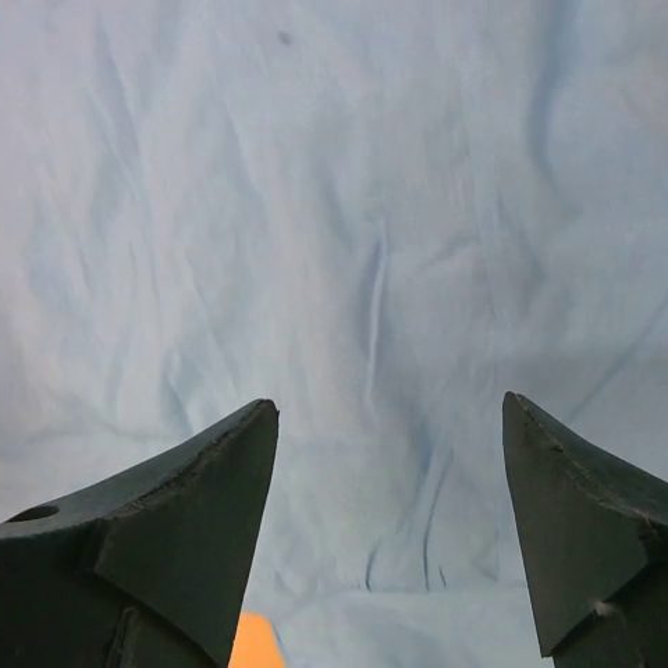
(1) Given the gripper's current pointing direction, how far ahead of the fingertips is the blue cloth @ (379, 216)?
(1) 0.05 meters
(2) 0.12 meters
(3) 0.03 meters
Solution: (2) 0.12 meters
(2) hand lined up w/ the blue cloth to within 0.02 meters?
(1) Yes
(2) No
Solution: (2) No
